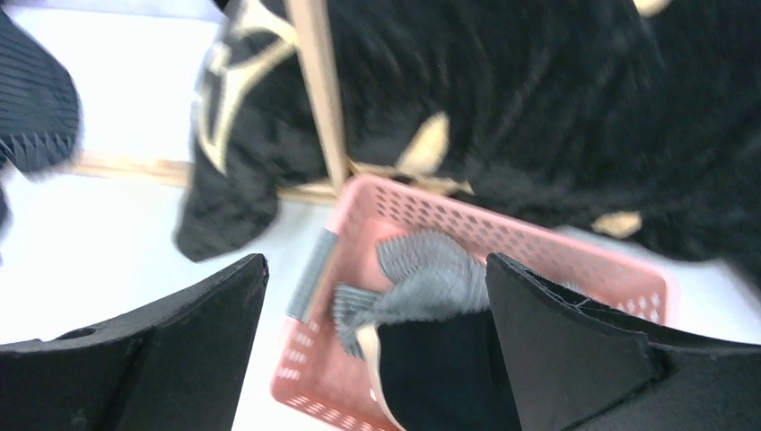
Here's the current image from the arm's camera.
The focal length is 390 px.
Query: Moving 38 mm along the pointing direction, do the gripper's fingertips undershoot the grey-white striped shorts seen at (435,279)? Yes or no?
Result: yes
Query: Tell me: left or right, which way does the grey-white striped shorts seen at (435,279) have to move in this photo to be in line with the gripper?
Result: left
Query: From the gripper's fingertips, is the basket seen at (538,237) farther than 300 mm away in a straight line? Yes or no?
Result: no
